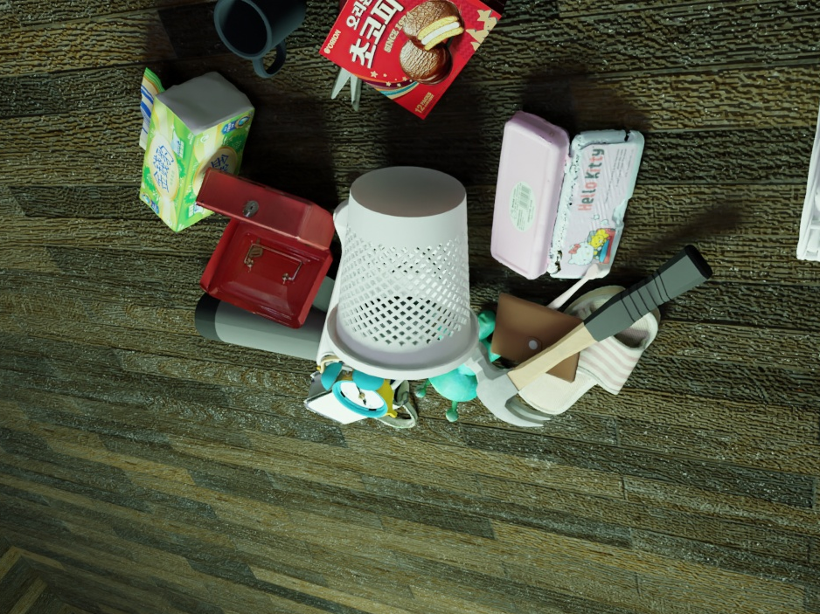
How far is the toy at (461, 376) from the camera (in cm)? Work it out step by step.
Edges: (492, 311), (419, 398)
Actual size across the view ≈ 16.1 cm
Size in pixels = √((492 − 419)² + (398 − 311)²) = 114 px
Focal length ≈ 800 px
Distance from the camera = focal length × actual size ÷ size in pixels = 800 × 16.1 ÷ 114 = 113.0 cm
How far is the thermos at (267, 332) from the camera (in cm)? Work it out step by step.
Edges: (194, 311), (321, 337)
Actual size across the view ≈ 20.0 cm
Size in pixels = √((321 − 194)² + (337 − 311)²) = 130 px
Distance from the camera = focal length × actual size ÷ size in pixels = 800 × 20.0 ÷ 130 = 123.1 cm
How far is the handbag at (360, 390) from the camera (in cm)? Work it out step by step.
Edges: (311, 384), (418, 415)
Actual size across the view ≈ 17.9 cm
Size in pixels = √((418 − 311)² + (415 − 384)²) = 111 px
Distance from the camera = focal length × actual size ÷ size in pixels = 800 × 17.9 ÷ 111 = 129.0 cm
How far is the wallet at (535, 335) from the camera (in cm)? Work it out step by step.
Edges: (494, 326), (579, 353)
Actual size across the view ≈ 11.2 cm
Size in pixels = √((579 − 494)² + (353 − 326)²) = 89 px
Distance from the camera = focal length × actual size ÷ size in pixels = 800 × 11.2 ÷ 89 = 100.7 cm
